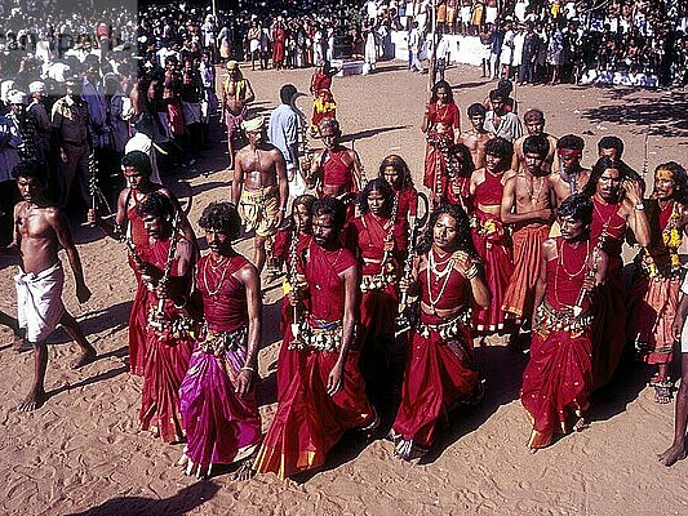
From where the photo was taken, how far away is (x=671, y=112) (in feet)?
61.8

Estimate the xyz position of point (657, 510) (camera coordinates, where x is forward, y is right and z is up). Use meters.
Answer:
(5.06, 2.04, -1.64)

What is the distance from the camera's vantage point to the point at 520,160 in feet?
24.3

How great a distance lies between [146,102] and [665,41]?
16062 millimetres

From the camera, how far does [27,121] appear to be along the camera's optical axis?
35.2 ft

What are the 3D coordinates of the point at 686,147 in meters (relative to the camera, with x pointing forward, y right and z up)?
(15.25, 6.71, 2.17)

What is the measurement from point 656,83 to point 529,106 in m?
5.07

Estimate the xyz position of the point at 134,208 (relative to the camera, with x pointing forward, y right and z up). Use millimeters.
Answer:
(6303, -1717, 408)

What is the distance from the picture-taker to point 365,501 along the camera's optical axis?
203 inches

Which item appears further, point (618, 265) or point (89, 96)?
point (89, 96)

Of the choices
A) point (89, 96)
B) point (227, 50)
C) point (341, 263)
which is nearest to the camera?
point (341, 263)

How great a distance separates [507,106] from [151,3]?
108ft

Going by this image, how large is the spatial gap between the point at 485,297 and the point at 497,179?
2194 mm

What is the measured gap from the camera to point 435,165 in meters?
9.93

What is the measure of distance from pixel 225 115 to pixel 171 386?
10276mm

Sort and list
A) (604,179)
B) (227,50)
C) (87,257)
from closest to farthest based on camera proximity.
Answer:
1. (604,179)
2. (87,257)
3. (227,50)

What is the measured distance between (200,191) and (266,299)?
4.86 meters

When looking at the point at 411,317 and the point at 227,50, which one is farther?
the point at 227,50

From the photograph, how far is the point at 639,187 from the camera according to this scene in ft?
20.7

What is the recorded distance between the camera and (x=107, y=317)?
317 inches

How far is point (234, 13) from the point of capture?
35.2m

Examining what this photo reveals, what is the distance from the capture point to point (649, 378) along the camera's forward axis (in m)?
6.69

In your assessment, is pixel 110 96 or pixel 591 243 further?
pixel 110 96
